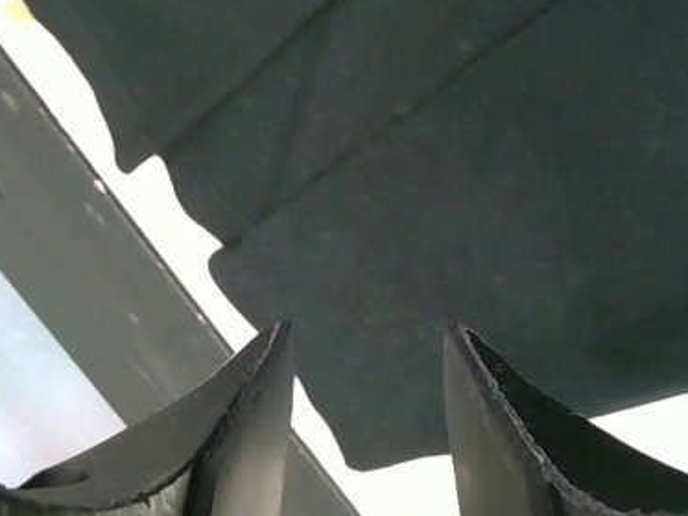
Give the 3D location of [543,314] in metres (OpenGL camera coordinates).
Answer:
(0.056, -0.016, -0.202)

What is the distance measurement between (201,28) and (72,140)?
9.3 cm

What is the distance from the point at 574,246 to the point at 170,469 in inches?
5.37

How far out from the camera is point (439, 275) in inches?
8.51

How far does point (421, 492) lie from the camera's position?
11.11 inches

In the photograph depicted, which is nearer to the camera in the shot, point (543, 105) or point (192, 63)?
point (543, 105)

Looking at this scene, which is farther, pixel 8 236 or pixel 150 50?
pixel 8 236

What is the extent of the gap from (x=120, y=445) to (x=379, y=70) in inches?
5.12

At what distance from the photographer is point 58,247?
0.32 meters

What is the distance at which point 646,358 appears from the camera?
0.19 metres

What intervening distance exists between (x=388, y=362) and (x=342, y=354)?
19 mm

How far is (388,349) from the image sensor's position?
0.25 meters

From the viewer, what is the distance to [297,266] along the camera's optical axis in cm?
24.7

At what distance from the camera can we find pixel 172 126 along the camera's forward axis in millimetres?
243

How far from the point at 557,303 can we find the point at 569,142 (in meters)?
0.05

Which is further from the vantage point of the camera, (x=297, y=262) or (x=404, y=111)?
(x=297, y=262)

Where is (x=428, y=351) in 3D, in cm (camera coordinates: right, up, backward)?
(2.8, -3.0, -23.6)

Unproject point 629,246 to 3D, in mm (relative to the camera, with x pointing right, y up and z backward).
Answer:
(71, 3, -177)

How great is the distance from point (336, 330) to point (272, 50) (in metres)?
0.10

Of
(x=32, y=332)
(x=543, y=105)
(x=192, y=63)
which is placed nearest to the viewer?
(x=543, y=105)

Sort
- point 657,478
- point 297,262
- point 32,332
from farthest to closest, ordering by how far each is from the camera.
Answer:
point 32,332 > point 297,262 > point 657,478

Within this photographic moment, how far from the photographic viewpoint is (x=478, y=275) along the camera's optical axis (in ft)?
0.68

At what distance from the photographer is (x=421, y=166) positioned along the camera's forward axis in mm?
198
